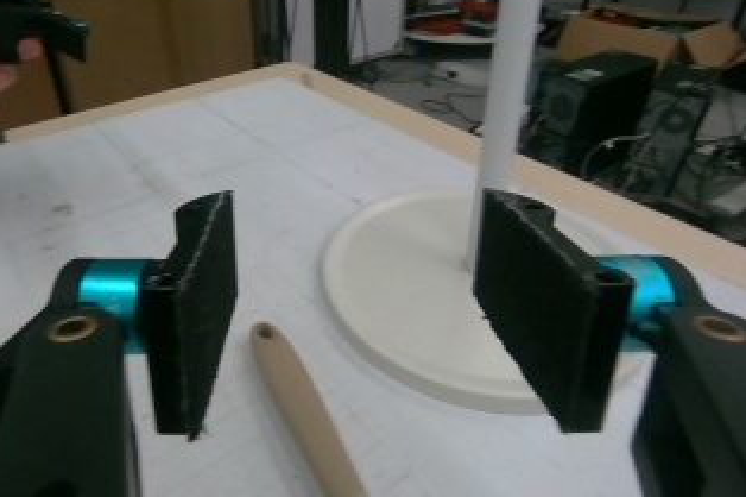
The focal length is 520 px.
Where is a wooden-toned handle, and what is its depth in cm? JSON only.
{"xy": [283, 372], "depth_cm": 26.3}
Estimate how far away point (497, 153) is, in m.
0.29
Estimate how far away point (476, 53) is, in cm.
283.9
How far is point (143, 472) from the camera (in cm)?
24.0
